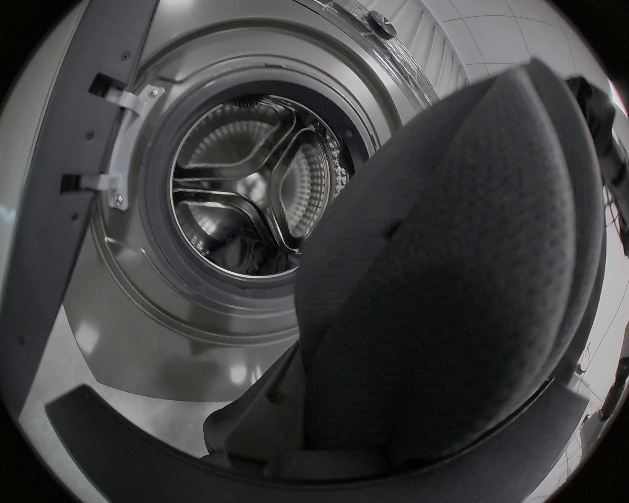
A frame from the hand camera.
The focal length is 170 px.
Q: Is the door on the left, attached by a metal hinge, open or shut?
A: Open
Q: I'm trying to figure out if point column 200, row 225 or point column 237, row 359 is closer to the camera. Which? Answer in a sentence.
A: For point column 200, row 225 versus point column 237, row 359, closer to the camera is point column 237, row 359.
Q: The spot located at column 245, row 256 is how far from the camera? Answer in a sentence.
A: The spot located at column 245, row 256 is at a depth of 361mm.
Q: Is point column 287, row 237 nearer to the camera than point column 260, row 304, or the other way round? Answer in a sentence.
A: Looking at point column 260, row 304 and point column 287, row 237, what sits nearer the lens is point column 260, row 304.
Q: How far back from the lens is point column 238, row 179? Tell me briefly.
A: The camera is separated from point column 238, row 179 by 404mm.
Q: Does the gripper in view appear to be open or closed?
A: Open
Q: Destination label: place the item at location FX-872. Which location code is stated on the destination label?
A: The location code stated on the label is FX-872.
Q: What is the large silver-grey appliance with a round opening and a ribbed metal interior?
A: A washing machine
